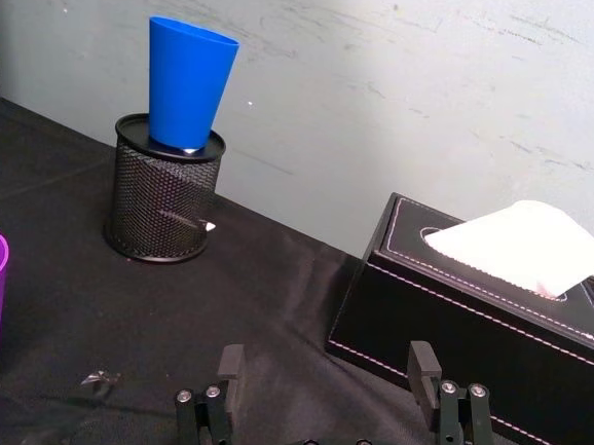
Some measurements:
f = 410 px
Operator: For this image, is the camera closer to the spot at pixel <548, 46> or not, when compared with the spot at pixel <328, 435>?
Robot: no
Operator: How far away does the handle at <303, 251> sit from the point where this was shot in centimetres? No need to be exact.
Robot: not in the image
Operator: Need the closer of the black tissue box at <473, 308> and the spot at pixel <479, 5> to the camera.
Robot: the black tissue box at <473, 308>
